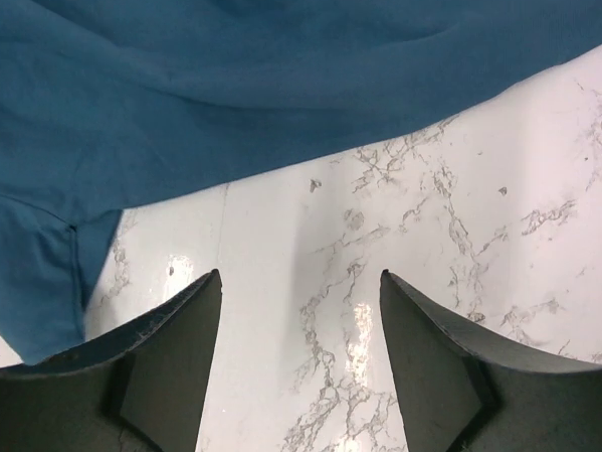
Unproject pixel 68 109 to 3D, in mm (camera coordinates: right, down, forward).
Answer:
(-145, -73, 245)

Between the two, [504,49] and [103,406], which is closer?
[103,406]

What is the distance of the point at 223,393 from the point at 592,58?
316 millimetres

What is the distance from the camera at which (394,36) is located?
0.254m

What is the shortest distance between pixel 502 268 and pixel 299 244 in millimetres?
126

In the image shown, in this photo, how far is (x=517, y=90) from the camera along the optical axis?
0.251 m

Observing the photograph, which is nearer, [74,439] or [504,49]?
[74,439]

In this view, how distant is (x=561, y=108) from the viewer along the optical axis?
0.820ft

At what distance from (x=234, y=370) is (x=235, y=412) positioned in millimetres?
24

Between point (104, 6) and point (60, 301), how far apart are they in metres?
0.179

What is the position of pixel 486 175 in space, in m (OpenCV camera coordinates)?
(0.117, -0.032, 0.246)

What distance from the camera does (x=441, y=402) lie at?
0.083 metres

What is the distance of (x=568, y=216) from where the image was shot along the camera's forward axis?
24.4 centimetres

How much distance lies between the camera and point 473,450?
0.227ft

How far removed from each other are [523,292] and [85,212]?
0.901 ft

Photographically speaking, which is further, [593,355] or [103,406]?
[593,355]

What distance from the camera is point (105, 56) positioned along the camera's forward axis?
239 millimetres

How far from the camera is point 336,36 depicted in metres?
0.248

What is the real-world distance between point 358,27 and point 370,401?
0.232 metres

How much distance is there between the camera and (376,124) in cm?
24.8

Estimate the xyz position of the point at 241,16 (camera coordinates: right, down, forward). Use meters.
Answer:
(-0.037, -0.131, 0.246)
